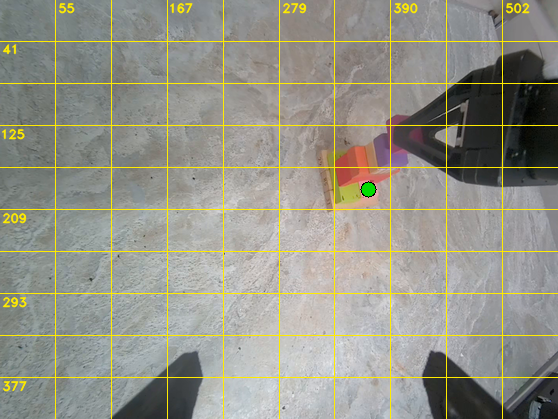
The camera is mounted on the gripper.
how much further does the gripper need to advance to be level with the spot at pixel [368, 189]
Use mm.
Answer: 254 millimeters
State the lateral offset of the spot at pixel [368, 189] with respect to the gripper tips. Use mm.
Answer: right 76 millimeters
